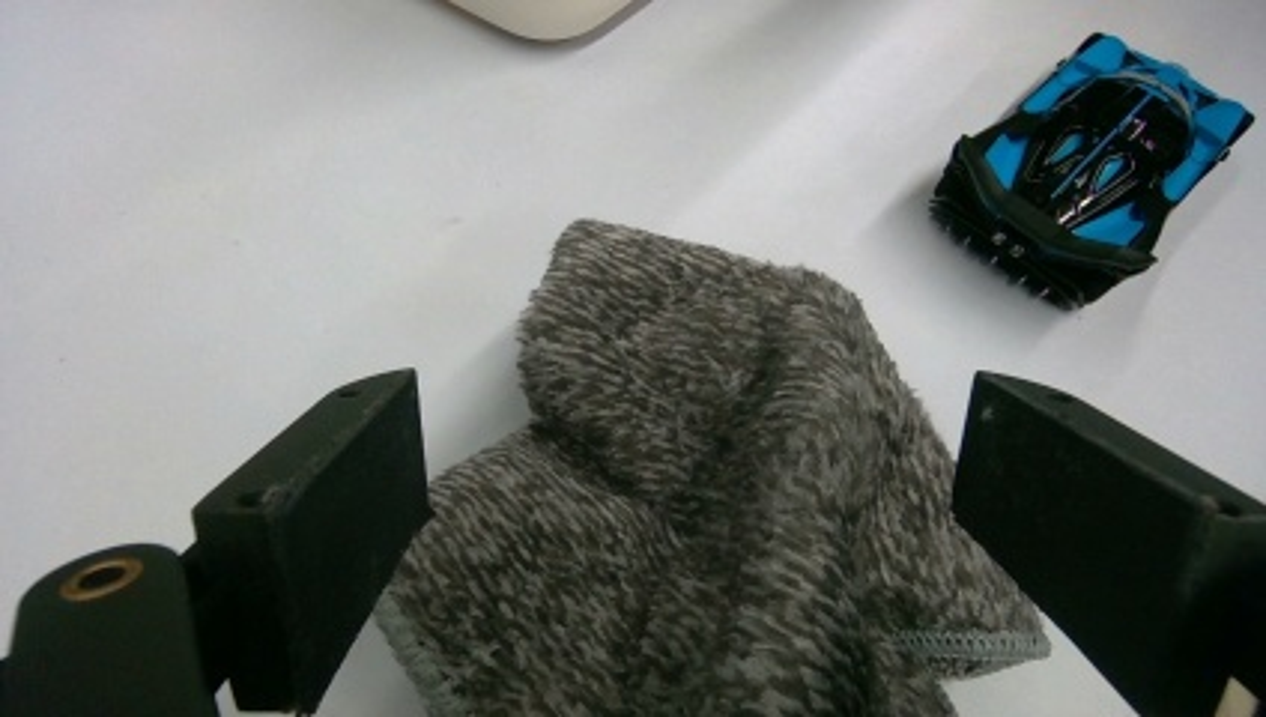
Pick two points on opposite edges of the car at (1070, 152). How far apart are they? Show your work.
Real size ≈ 6.1 cm
Endpoints: (1012, 111), (1166, 220)
Size in the image = √((1166 − 1012)² + (220 − 111)²) = 189 px
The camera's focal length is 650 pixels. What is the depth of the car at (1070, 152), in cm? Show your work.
Depth = focal length × real size ÷ size in the image = 650 × 6.1 ÷ 189 = 21.0 cm
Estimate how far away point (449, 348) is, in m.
0.20
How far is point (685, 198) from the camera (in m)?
0.23
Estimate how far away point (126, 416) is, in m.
0.18
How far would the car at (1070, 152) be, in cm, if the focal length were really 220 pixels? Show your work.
Depth = focal length × real size ÷ size in the image = 220 × 6.1 ÷ 189 = 7.1 cm
